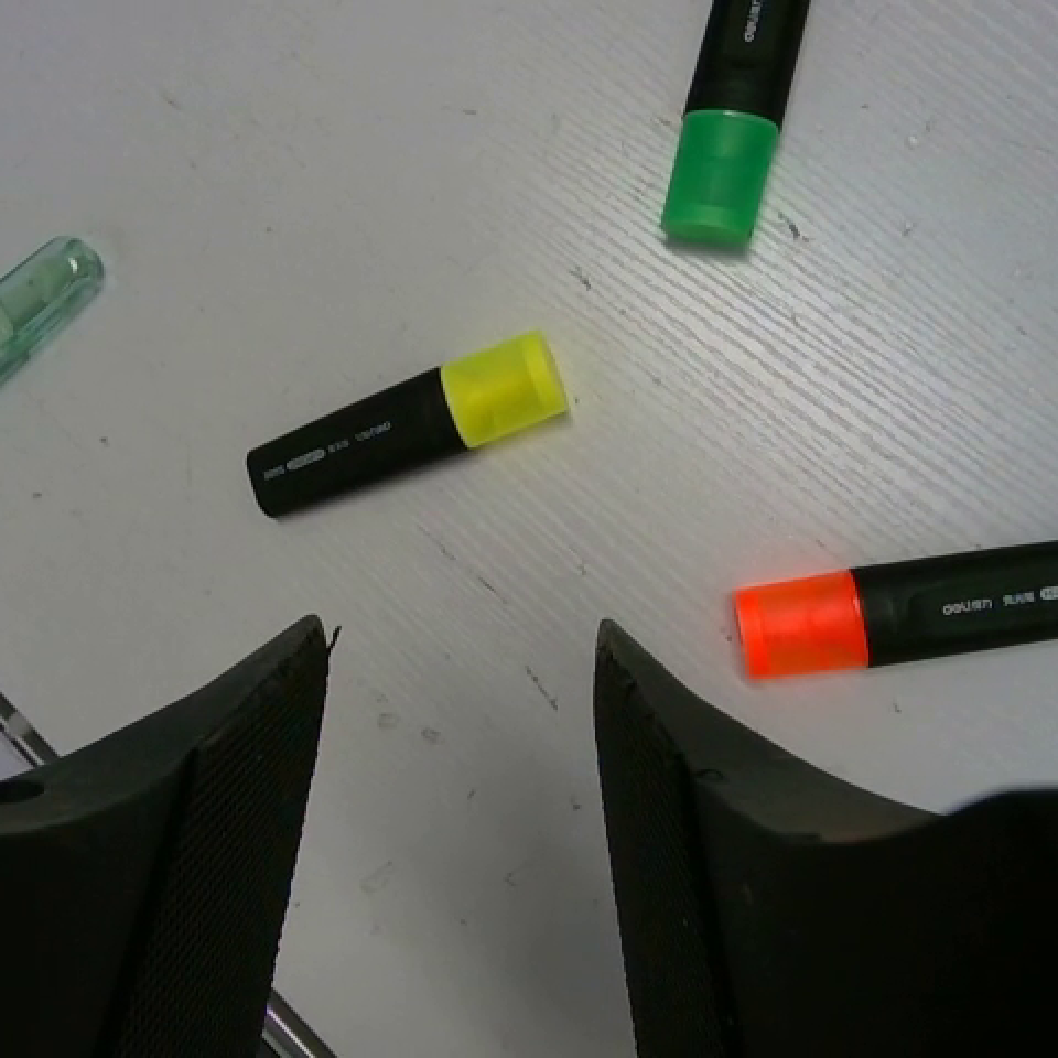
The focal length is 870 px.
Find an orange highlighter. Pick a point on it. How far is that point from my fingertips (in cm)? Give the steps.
Where the fingertips would meet: pixel (457, 638), depth ≈ 14.9 cm
Orange highlighter: pixel (975, 600), depth ≈ 22.4 cm
Ahead = object depth − fingertip depth = 22.4 − 14.9 = 7.5 cm
Right of the fingertips ≈ 13.2 cm
Down from the fingertips ≈ -0.1 cm
Distance = √(ahead² + right² + down²) = √(7.5² + 13.2² + (-0.1)²) = 15.2 cm
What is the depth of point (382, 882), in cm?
28.3
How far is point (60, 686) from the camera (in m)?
0.314
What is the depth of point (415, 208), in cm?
27.5
